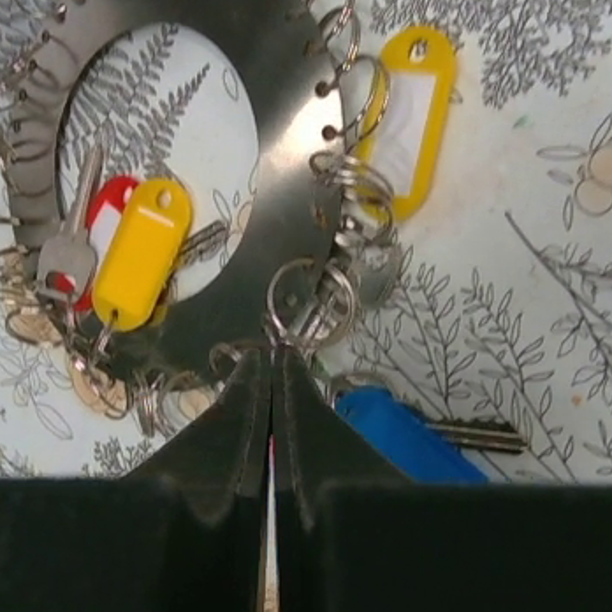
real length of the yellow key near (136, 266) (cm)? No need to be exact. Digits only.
5
